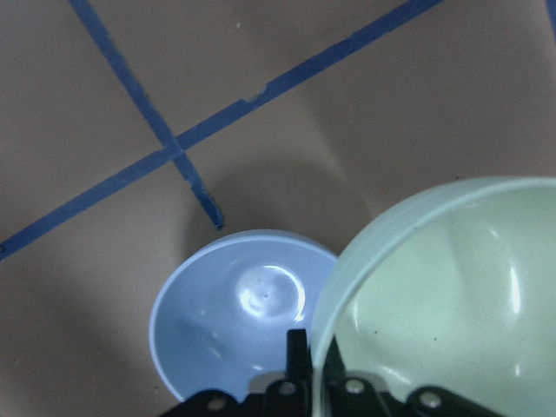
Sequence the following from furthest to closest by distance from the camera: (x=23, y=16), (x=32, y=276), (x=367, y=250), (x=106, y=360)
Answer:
1. (x=106, y=360)
2. (x=32, y=276)
3. (x=23, y=16)
4. (x=367, y=250)

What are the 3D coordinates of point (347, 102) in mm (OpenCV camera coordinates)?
(42, -66, 252)

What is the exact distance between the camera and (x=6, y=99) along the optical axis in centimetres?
24.4

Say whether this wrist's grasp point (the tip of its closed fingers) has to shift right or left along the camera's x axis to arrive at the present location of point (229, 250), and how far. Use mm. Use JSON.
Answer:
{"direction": "left", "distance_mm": 42}

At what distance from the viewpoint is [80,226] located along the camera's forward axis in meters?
0.27

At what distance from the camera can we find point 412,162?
26.5 cm

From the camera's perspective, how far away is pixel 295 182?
26.6 cm

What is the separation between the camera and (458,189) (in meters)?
0.15

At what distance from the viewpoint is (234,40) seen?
239 millimetres

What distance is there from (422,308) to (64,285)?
0.24 metres

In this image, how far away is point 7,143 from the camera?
252mm

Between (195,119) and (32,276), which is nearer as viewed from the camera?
(195,119)

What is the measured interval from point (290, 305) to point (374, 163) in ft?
0.36

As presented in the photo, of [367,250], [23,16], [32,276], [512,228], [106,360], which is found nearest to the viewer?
[367,250]

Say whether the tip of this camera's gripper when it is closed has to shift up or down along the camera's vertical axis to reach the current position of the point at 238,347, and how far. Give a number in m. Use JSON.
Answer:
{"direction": "down", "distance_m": 0.037}

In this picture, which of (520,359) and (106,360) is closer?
(520,359)

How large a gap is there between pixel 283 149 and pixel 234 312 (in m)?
0.11

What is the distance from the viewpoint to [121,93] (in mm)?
246

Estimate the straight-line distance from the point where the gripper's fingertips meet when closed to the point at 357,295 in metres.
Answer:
0.04

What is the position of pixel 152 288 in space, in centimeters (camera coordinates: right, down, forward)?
(-9.0, 5.7, 28.5)

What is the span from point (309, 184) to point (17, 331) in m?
0.24

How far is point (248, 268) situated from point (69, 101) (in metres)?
0.15

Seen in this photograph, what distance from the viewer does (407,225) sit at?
5.51 inches

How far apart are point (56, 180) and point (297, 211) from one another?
15.8 cm

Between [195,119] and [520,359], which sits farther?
[195,119]

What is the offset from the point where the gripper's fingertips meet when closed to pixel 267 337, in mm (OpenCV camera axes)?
(-20, 31, 116)

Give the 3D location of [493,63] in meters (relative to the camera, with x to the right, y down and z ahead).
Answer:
(0.132, -0.089, 0.249)
